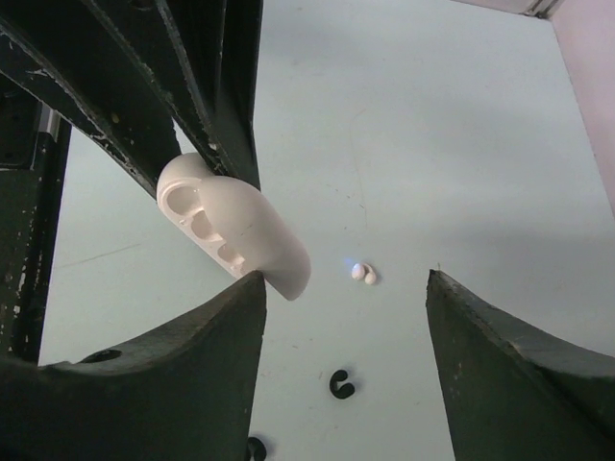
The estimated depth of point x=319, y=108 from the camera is 0.518 m.
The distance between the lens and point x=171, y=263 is 0.417 m.
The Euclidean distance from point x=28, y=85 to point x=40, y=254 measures 0.319 m.
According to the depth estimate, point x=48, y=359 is 0.370 m from the camera.
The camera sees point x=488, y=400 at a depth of 0.083 m.
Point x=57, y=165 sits 0.429 m from the camera.
